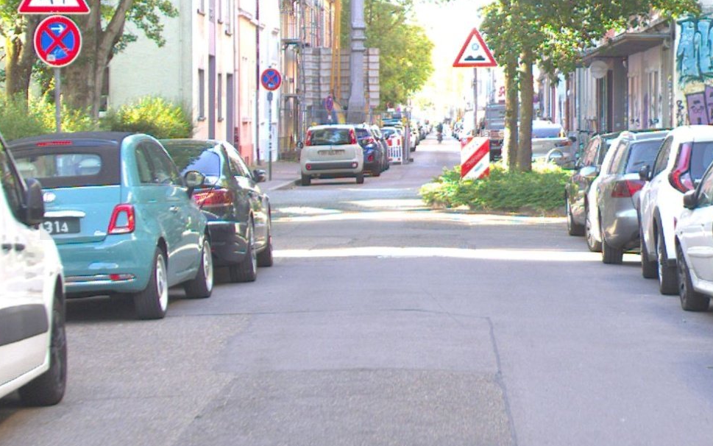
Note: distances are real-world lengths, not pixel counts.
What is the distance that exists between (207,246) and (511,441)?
9095mm

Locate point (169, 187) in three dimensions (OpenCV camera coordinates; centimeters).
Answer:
(-151, -29, 2059)

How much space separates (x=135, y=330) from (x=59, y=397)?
6119 millimetres

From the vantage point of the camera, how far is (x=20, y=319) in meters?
11.8

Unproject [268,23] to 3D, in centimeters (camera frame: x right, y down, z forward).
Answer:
(-274, -612, 7803)

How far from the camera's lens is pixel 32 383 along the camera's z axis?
12218 mm

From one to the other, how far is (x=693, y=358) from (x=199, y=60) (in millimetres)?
47469

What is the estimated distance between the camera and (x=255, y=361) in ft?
54.4

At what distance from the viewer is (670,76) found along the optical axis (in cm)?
7169

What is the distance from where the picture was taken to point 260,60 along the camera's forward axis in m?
76.9

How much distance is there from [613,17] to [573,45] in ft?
15.3

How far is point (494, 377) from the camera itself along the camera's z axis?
15.4m

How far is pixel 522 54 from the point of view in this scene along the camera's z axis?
4441 centimetres

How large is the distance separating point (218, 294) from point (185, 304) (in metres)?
1.91

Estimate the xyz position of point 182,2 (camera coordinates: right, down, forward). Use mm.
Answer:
(-3890, -4892, 56448)

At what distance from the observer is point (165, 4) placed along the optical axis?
185 ft

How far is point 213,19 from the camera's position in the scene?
209ft
